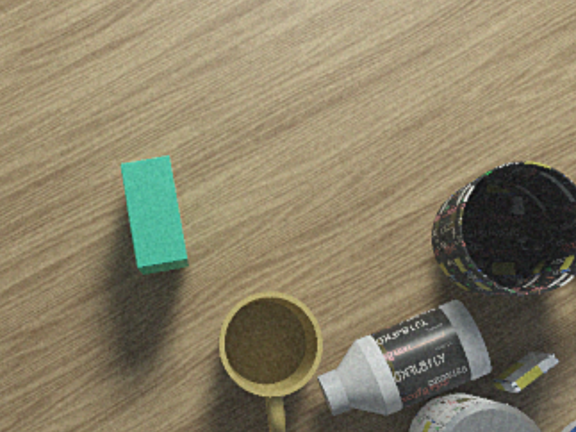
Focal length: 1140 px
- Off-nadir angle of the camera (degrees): 7
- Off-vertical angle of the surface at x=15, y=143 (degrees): 90
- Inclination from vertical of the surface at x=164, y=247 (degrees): 90
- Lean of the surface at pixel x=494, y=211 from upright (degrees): 90
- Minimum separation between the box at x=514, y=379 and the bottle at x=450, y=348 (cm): 1
